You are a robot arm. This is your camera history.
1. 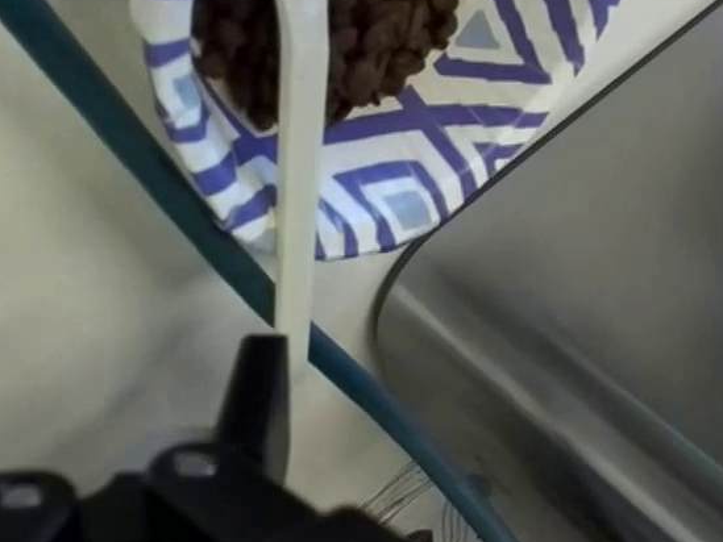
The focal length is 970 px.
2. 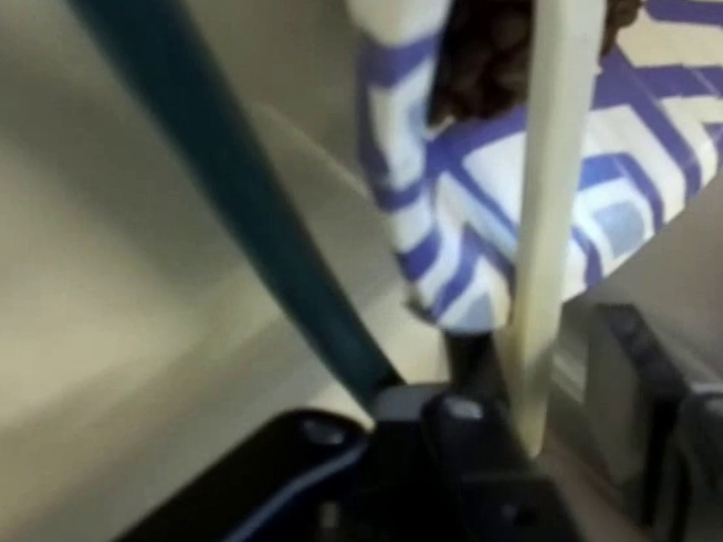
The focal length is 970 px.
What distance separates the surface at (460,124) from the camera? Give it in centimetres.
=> 14.8 cm
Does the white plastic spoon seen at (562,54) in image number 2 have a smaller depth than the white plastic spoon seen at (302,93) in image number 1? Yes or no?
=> Yes
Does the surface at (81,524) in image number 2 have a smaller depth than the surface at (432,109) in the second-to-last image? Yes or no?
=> Yes
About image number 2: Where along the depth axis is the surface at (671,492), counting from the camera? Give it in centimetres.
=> 13.3 cm
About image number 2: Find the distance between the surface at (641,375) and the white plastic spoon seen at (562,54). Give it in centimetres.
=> 5.0 cm
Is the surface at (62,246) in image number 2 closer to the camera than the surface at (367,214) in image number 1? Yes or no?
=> Yes
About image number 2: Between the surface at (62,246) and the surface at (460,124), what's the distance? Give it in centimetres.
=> 6.2 cm
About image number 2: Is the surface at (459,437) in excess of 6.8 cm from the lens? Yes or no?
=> Yes
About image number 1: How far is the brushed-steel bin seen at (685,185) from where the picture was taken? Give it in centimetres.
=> 32.9 cm
